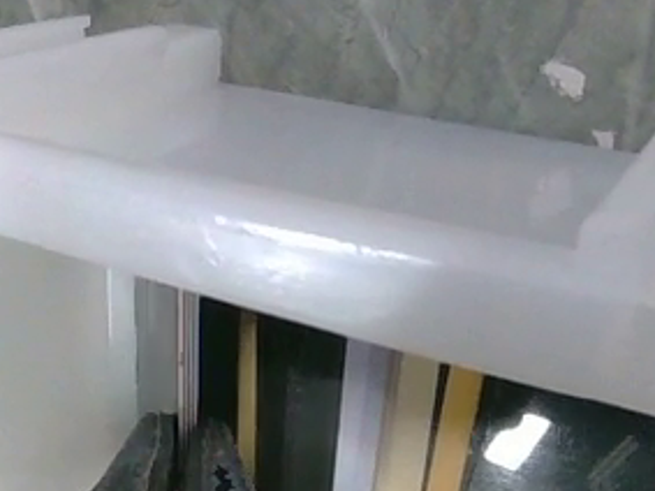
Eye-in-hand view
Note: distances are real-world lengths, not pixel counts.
Operator: How far from the spot at (188,3) is the spot at (269,299)? Tell me briefly.
Robot: Estimated: 9.9 cm.
Operator: Please report the distance between the lens and the spot at (269,299). Tell me briefly.
Robot: About 8.2 cm.
Operator: What's the length of the vector from the spot at (561,413) to the spot at (84,198)? Tell me briefly.
Robot: Somewhere around 9.0 cm.
